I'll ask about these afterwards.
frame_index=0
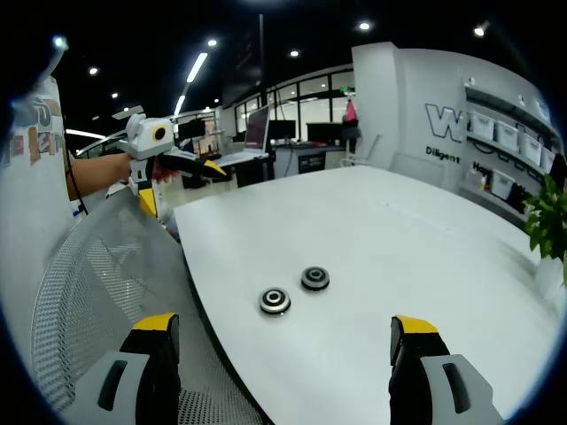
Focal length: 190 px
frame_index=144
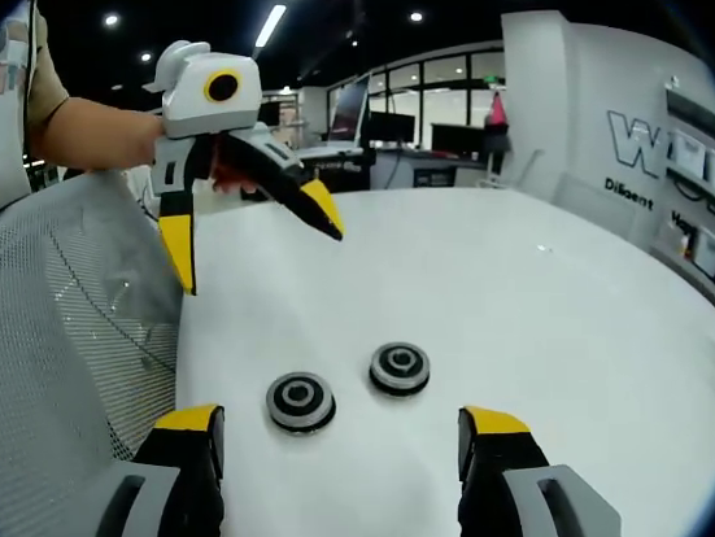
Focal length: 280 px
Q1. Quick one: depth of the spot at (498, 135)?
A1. By my estimate, the spot at (498, 135) is 196.2 centimetres from the camera.

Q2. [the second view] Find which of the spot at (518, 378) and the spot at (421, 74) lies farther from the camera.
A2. Looking at the spot at (518, 378) and the spot at (421, 74), the one further back is the spot at (421, 74).

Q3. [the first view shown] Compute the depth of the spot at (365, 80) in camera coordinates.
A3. Along the camera's viewing axis, the spot at (365, 80) is 176.7 centimetres out.

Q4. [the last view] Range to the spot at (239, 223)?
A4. Seen from the camera, the spot at (239, 223) lies at a depth of 48.9 centimetres.

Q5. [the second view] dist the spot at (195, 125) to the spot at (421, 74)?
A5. From the spot at (195, 125) to the spot at (421, 74) it is 428.2 centimetres.

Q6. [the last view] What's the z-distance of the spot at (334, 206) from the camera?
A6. The distance from the camera to the spot at (334, 206) is 19.9 centimetres.

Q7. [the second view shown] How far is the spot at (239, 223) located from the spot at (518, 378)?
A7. The 3D distance between the spot at (239, 223) and the spot at (518, 378) comes to 50.3 centimetres.

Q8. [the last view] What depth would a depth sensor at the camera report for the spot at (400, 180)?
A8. From where the picture was taken, the spot at (400, 180) is about 205.2 centimetres away.

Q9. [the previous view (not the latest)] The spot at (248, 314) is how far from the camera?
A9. Looking through the camera, the spot at (248, 314) is about 23.1 centimetres away.

